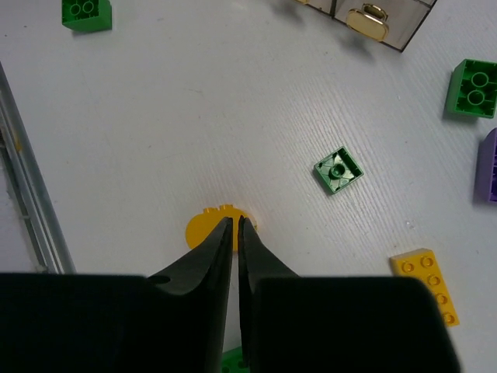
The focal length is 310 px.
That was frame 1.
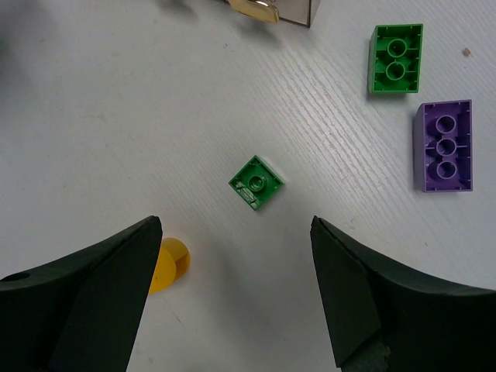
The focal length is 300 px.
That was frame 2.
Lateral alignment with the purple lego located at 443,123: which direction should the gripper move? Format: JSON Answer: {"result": "right"}
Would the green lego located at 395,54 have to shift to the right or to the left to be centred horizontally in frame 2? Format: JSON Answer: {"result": "left"}
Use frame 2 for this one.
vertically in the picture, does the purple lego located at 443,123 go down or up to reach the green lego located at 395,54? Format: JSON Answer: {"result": "up"}
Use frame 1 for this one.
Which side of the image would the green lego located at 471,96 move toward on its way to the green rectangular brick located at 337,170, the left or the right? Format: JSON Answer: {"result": "left"}
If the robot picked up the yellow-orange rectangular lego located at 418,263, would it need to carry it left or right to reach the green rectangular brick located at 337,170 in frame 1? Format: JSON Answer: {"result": "left"}
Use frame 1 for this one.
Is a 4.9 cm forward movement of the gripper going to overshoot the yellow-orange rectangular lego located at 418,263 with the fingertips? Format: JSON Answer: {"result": true}
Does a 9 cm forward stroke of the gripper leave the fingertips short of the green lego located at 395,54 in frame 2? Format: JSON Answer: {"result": true}
